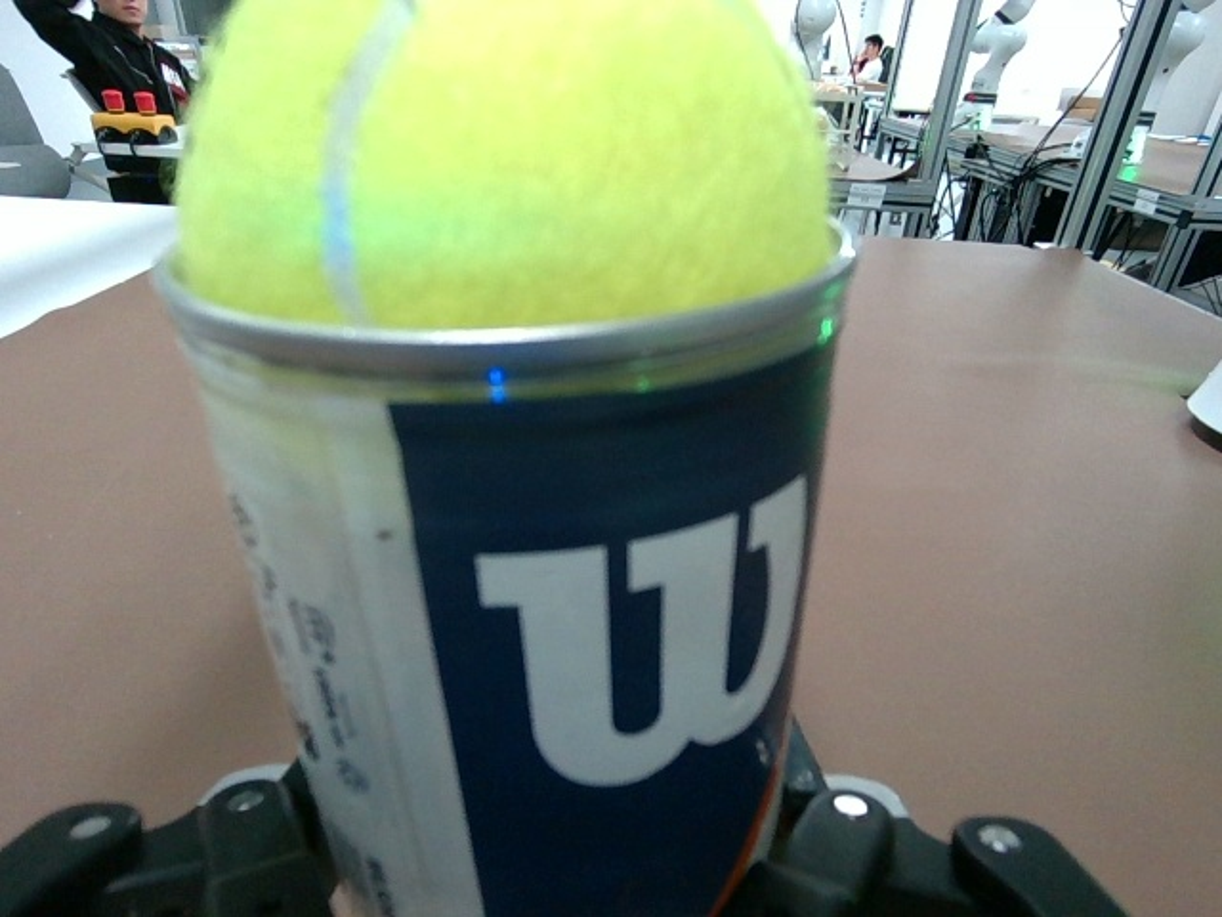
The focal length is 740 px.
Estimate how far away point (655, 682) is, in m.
0.079
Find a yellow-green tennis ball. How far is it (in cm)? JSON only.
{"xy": [455, 163], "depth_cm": 6.5}
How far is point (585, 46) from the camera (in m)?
0.065
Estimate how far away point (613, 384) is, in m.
0.066
